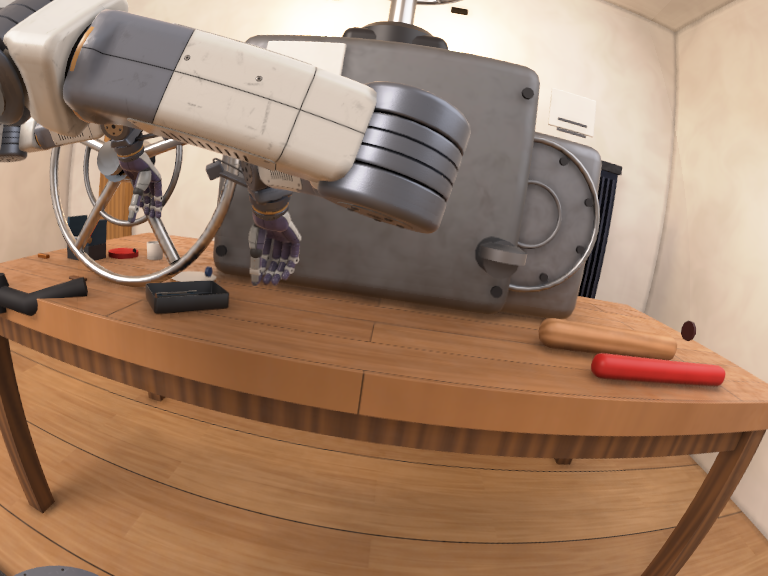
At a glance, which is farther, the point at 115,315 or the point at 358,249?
the point at 358,249

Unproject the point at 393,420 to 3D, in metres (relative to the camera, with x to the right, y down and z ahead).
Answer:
(0.017, 0.242, 0.684)

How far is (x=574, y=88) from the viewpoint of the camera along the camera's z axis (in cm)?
228.5

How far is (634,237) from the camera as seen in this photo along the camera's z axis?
8.179ft

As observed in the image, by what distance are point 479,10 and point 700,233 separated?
216.3 centimetres

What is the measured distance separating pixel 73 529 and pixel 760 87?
3911mm

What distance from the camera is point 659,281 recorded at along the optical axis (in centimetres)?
245.4

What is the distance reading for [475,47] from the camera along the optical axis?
2266 mm

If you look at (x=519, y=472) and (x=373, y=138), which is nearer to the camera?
(x=373, y=138)

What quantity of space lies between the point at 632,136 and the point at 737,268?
1.246 meters

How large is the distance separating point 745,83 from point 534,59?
149.9cm

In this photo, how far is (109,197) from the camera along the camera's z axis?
782 mm

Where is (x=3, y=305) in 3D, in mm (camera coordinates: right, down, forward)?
(-898, 41, 607)

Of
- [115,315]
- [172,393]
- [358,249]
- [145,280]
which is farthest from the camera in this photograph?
[358,249]

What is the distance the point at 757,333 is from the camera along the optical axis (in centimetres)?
142.3

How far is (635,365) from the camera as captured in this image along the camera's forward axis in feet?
2.224

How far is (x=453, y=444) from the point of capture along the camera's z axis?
0.691m

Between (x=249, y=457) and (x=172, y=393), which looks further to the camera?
(x=249, y=457)

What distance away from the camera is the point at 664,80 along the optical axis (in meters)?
2.199

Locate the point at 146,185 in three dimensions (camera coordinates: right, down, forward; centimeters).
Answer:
(-48.0, -20.7, 66.9)

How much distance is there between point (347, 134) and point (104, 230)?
1181mm

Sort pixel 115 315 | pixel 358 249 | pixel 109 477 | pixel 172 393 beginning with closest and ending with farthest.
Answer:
pixel 115 315 < pixel 172 393 < pixel 358 249 < pixel 109 477

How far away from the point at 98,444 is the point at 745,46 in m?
4.204
